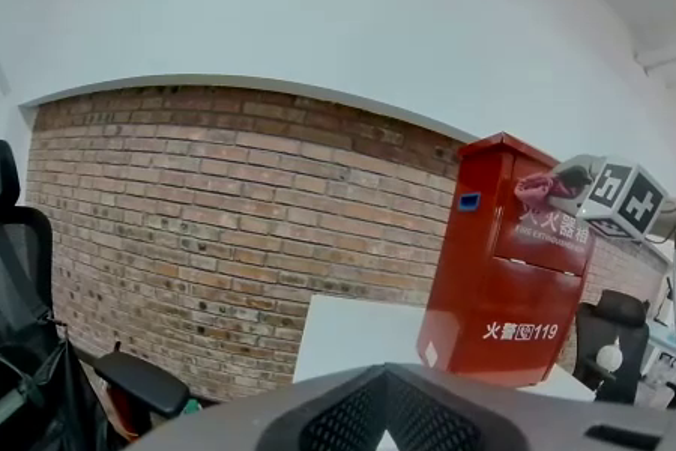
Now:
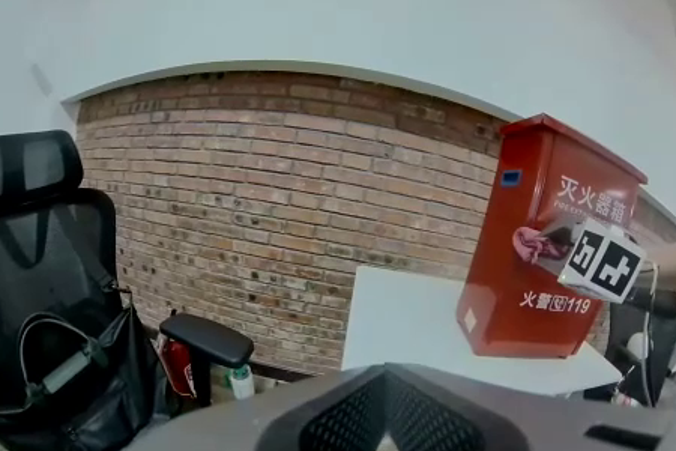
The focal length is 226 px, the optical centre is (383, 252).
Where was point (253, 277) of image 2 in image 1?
[200, 307]
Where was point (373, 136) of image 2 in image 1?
[328, 157]
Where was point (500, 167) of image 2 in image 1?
[458, 190]
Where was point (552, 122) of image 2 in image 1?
[512, 141]
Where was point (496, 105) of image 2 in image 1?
[454, 127]
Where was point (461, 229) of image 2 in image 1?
[421, 253]
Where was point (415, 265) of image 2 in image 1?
[373, 293]
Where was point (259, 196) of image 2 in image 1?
[206, 219]
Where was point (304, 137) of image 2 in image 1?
[256, 157]
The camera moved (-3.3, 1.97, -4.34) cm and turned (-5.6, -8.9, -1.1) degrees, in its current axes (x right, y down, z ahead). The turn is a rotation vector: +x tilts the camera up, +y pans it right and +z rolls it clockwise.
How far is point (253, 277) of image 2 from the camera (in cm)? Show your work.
Same point in image 1: (200, 307)
Lens distortion: too large to triangulate
Depth by eye ≈ 93.2 cm
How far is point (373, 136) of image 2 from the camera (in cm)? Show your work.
Same point in image 1: (328, 157)
Lens distortion: too large to triangulate
Depth by eye ≈ 79.4 cm
